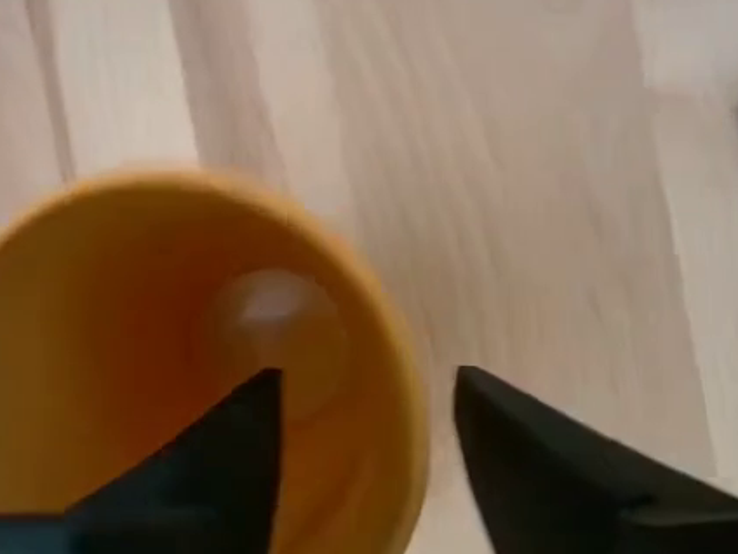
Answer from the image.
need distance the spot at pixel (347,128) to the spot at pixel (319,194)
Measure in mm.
24 mm
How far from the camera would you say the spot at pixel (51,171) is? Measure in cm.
19 cm
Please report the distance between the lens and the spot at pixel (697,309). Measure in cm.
19 cm
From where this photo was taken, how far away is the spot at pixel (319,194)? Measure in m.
0.19 m
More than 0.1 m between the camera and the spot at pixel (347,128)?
Yes
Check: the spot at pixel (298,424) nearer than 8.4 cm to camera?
No
